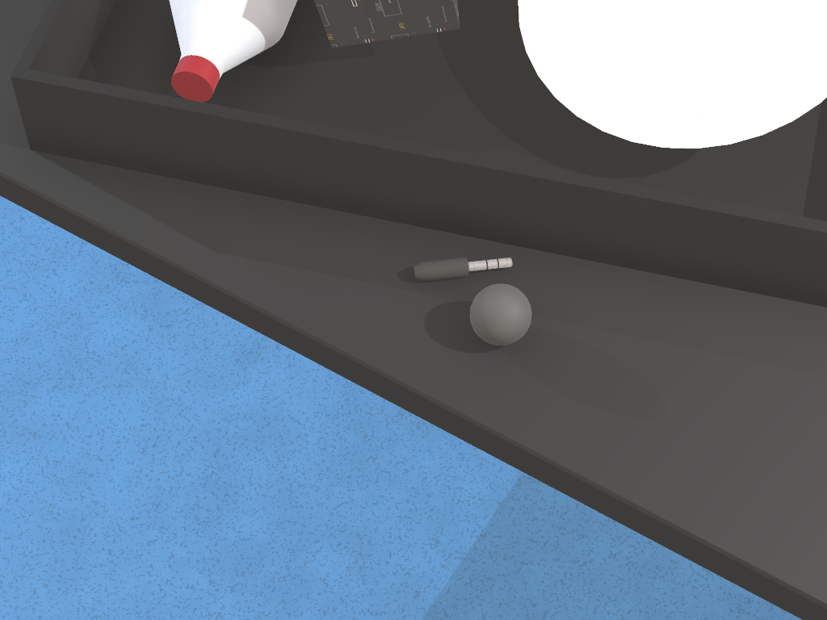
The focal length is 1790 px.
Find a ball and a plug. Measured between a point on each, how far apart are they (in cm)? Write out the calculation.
Ball: at (501, 314), depth ≈ 113.2 cm
Plug: at (455, 268), depth ≈ 118.5 cm
Gap in the image plane ≈ 4.1 cm
Depth gap = 118.5 − 113.2 = 5.3 cm
Distance = √(gap in the image plane² + depth gap²) = √(4.1² + 5.3²) = 6.7 cm
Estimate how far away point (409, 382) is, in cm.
114.6
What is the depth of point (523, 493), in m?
1.83
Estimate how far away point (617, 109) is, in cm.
121.2
